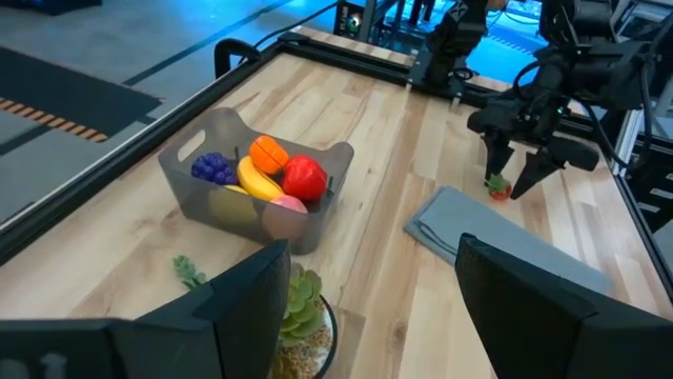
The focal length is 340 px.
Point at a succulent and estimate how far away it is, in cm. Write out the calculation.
Location: (302, 319)
Opposite edges: (299, 343), (311, 271)
Span in pixels = √((311 − 299)² + (343 − 271)²) = 73 px
Real span ≈ 5.8 cm
Distance = focal length × real span / span in pixels = 340 × 5.8 / 73 = 27.0 cm
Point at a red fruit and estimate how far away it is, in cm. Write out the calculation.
Location: (305, 179)
Opposite edges: (285, 171), (326, 185)
Span in pixels = √((326 − 285)² + (185 − 171)²) = 43 px
Real span ≈ 5.6 cm
Distance = focal length × real span / span in pixels = 340 × 5.6 / 43 = 44.3 cm
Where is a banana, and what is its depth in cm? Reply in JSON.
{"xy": [263, 188], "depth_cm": 41.9}
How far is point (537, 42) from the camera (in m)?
3.533
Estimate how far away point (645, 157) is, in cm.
68.8
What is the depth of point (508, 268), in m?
0.079
